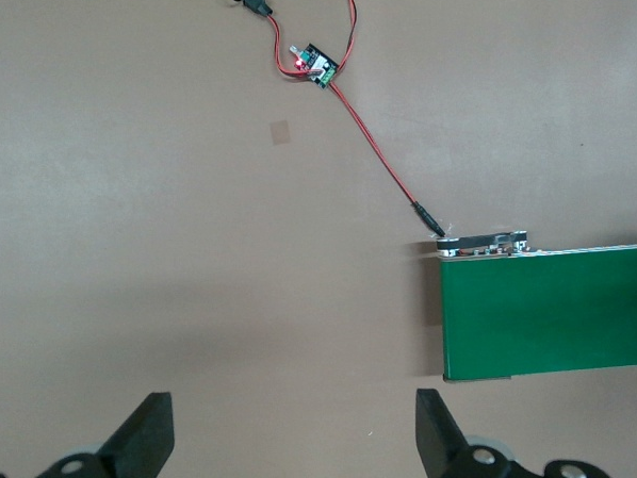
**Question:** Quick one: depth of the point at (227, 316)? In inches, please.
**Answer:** 22.4 inches.

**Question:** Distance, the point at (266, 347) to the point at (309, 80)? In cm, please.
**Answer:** 36.5 centimeters.

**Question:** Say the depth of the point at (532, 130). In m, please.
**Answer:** 0.546 meters.

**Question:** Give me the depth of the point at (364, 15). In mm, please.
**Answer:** 533 millimeters.

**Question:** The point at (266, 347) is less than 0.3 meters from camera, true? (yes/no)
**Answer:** No.

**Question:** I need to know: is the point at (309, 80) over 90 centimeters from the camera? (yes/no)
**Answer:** No.

